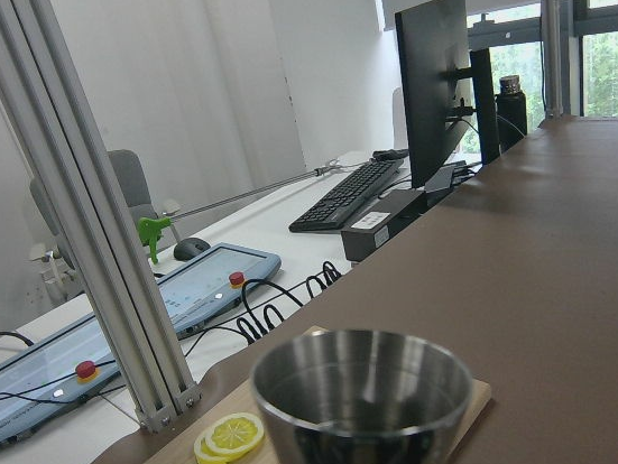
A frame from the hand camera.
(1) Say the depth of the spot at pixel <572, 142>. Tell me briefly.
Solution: That's 1.141 meters.
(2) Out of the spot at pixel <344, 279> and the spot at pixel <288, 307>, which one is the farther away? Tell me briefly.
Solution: I'd go with the spot at pixel <288, 307>.
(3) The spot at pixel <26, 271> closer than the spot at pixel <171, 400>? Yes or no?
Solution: No
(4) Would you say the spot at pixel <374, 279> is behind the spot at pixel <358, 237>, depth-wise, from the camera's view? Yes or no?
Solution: No
